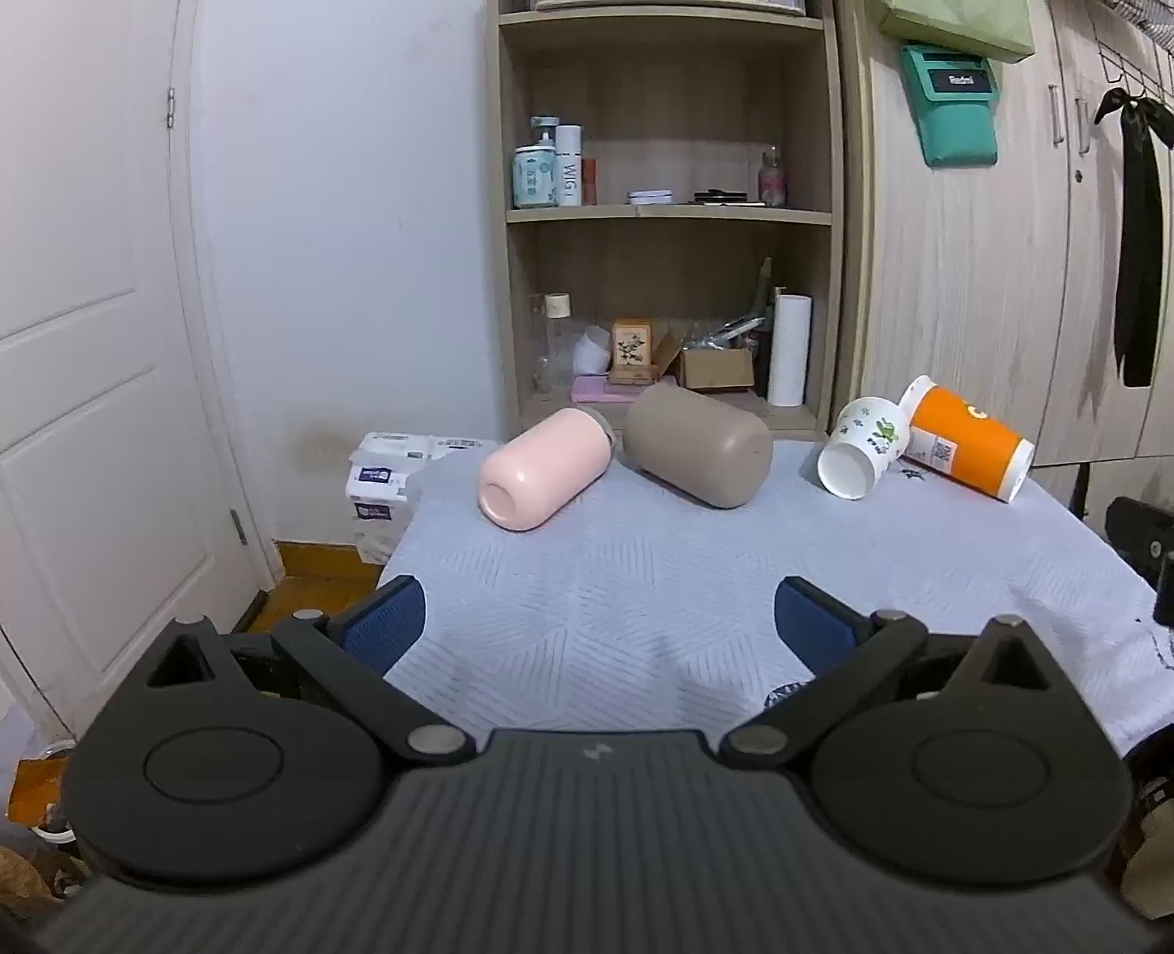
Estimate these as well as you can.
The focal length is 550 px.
What's the actual width across the pink tumbler located at (527, 478)?
Options: 0.060 m | 0.028 m | 0.126 m
0.060 m

How much does the pink tumbler located at (527, 478) measure along its longest side?
Options: 0.119 m | 0.181 m
0.119 m

